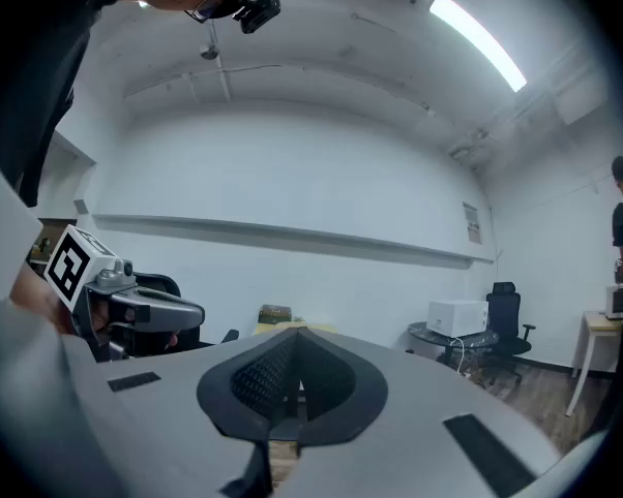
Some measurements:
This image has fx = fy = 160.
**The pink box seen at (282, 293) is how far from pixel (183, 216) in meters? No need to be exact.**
can't see any pink box

